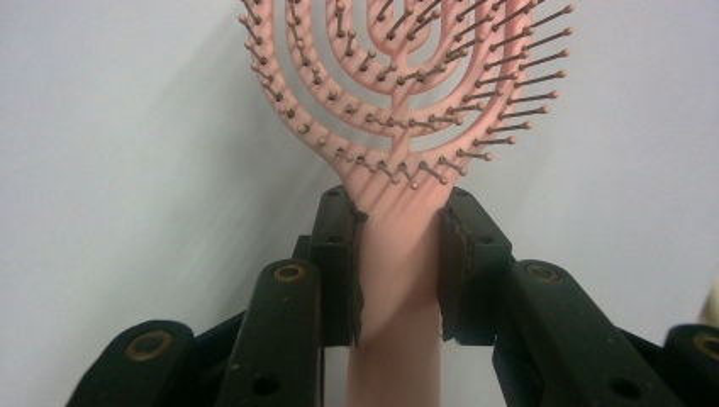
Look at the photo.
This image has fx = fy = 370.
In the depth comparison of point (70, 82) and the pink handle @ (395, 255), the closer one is the pink handle @ (395, 255).
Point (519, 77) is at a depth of 82 millimeters.
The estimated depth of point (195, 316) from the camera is 152 millimeters.
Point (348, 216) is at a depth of 87 millimeters.
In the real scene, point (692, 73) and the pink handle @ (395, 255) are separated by 186 millimeters, point to point.
